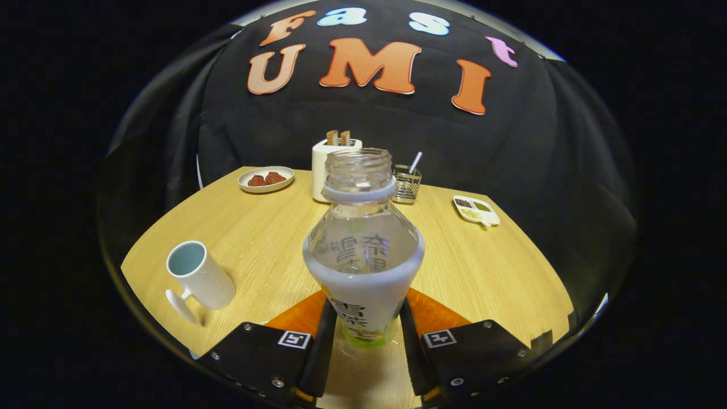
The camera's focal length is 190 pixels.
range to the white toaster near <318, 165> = 16.0 in
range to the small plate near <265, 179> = 21.5 in
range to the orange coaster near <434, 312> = 3.8 in
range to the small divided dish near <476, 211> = 20.0 in
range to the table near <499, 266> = 12.3 in
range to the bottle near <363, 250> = 3.1 in
